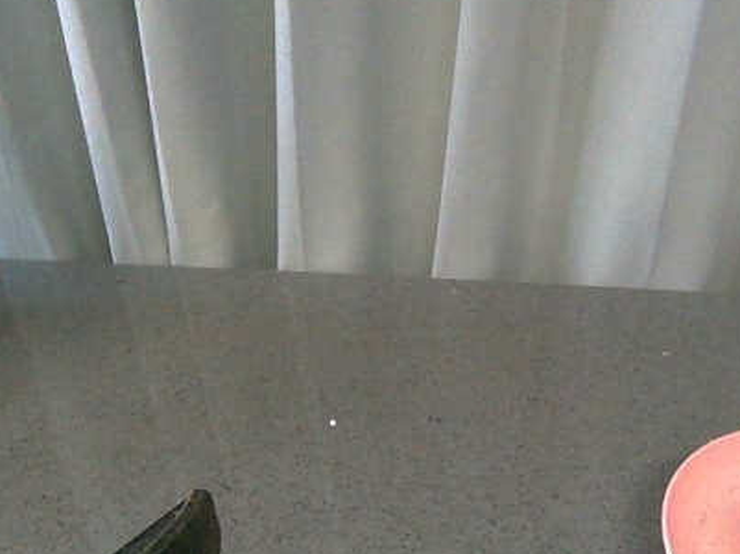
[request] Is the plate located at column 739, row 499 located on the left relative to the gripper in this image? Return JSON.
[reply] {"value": false}
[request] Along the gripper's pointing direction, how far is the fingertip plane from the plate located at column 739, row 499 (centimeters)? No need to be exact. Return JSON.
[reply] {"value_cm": 27}
